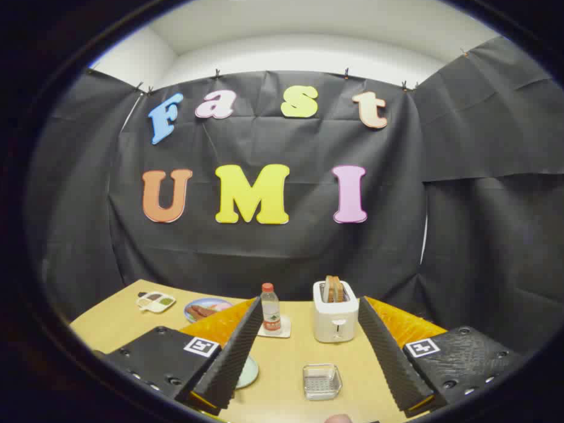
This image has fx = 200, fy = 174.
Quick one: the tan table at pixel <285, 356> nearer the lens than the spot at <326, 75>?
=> yes
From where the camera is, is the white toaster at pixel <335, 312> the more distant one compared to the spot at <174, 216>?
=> no
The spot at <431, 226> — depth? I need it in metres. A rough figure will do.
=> Depth: 0.73 metres.
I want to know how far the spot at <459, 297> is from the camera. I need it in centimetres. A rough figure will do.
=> Maybe 46 centimetres.
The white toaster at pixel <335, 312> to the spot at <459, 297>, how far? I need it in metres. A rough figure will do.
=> 0.59 metres
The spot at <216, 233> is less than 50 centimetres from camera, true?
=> no
